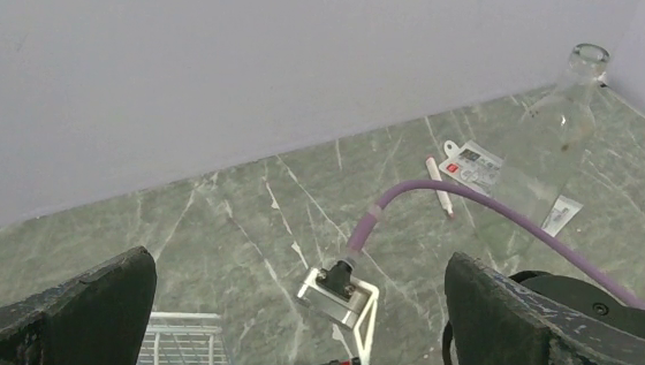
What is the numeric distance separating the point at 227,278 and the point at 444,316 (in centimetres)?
24.0

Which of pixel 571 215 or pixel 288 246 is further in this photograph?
pixel 571 215

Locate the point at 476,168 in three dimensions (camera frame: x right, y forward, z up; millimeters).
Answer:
(212, 687, 19)

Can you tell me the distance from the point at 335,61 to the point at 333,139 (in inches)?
4.84

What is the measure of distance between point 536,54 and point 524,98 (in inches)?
2.75

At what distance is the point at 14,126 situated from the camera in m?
0.54

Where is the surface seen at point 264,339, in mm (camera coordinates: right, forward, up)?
(-59, 501, -160)

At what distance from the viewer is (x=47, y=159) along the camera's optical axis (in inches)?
22.76

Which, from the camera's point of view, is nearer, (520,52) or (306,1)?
(306,1)

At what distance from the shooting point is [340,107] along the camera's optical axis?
0.70 metres

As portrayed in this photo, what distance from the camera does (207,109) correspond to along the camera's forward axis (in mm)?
622

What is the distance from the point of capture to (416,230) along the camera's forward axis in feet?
2.00

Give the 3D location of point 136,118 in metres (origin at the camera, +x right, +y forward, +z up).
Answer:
(-0.220, 0.590, 0.076)

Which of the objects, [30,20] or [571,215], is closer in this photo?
[30,20]

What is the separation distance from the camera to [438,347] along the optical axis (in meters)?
0.50

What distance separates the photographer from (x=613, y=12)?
0.80 meters

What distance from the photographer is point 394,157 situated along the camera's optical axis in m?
0.70

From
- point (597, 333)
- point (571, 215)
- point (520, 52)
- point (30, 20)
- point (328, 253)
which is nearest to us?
point (597, 333)

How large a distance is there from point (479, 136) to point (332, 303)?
52.8cm

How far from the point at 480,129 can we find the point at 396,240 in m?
0.26

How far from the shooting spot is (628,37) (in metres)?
0.84

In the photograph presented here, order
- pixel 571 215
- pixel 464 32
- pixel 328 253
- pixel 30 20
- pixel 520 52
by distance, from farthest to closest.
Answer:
pixel 520 52 → pixel 464 32 → pixel 571 215 → pixel 328 253 → pixel 30 20

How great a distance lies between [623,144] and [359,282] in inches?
24.72
